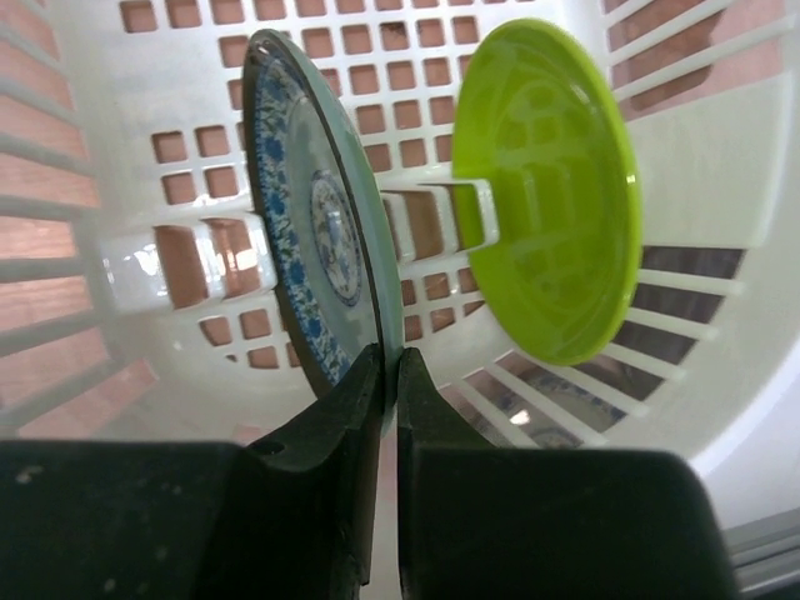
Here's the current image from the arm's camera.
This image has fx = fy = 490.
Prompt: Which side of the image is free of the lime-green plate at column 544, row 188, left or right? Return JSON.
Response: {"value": "left"}

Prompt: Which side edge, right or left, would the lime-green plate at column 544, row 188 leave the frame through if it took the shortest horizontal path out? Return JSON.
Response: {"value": "right"}

